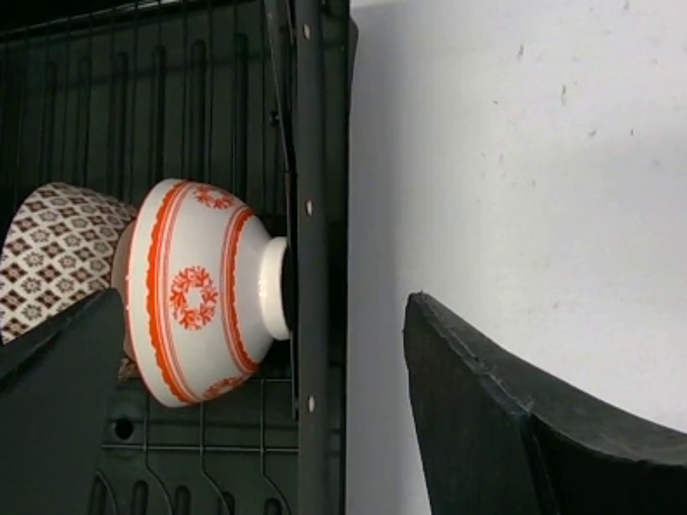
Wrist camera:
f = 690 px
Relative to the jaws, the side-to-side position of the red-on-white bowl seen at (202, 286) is 3.0 centimetres to the left.
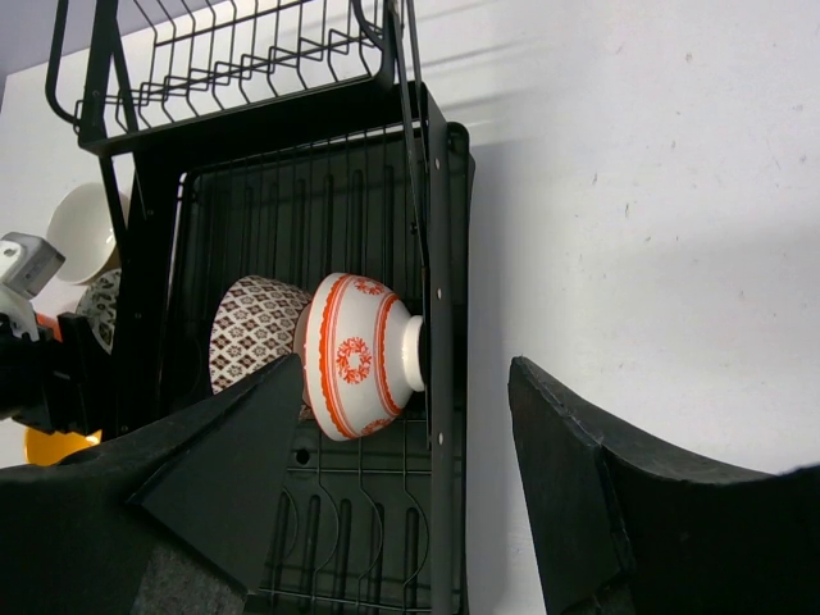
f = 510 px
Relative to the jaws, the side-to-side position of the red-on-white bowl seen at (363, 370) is 2.9 centimetres to the left.
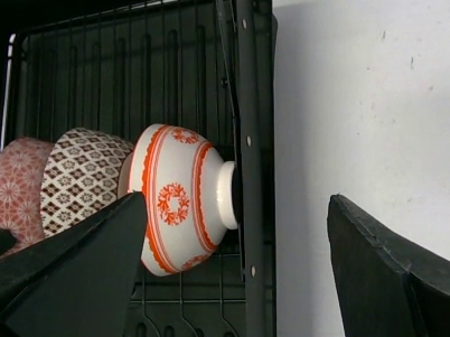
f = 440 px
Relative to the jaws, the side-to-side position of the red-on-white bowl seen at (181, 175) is 4.0 centimetres to the left.
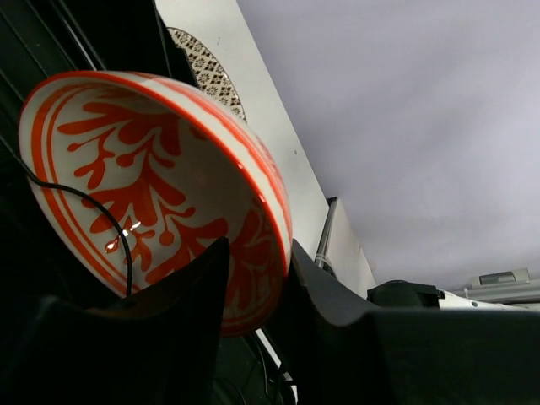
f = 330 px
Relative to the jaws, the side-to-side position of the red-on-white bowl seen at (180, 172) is 3.7 centimetres to the left.
